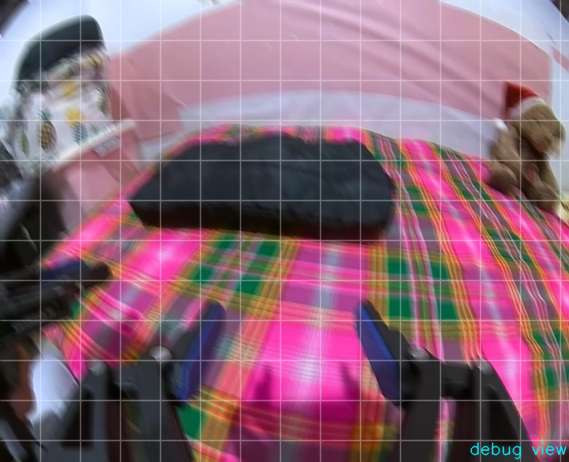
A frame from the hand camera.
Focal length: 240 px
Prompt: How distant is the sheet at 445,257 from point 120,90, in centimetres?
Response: 154.7 cm or so.

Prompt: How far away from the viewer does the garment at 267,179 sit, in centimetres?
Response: The camera is 37.4 cm from the garment at 267,179.

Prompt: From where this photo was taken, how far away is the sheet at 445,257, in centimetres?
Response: I'd estimate 34.1 cm.

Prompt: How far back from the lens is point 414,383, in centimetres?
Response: It's roughly 5.9 cm from the lens.

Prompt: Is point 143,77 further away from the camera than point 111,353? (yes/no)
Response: Yes.

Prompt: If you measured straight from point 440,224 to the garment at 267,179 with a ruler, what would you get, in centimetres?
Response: ~34.8 cm

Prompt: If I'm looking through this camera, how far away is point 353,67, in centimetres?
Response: Its depth is about 70.3 cm.

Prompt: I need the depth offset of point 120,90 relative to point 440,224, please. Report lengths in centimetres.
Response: 50.3 cm.

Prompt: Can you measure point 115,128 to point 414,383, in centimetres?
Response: About 100.3 cm.

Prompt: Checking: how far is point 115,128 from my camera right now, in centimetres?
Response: 66.3 cm from the camera.

